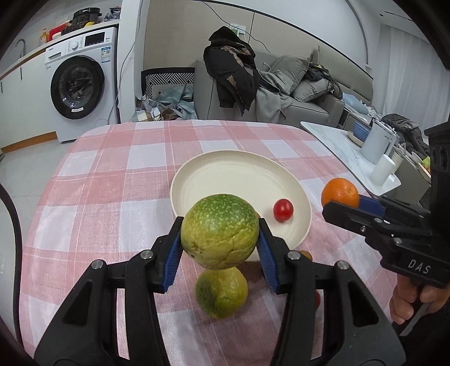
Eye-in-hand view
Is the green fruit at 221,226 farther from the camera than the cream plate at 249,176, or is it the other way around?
cream plate
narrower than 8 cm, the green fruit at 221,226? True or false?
true
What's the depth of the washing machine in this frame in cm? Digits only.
85.4
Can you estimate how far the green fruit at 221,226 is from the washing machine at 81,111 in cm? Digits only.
132.2
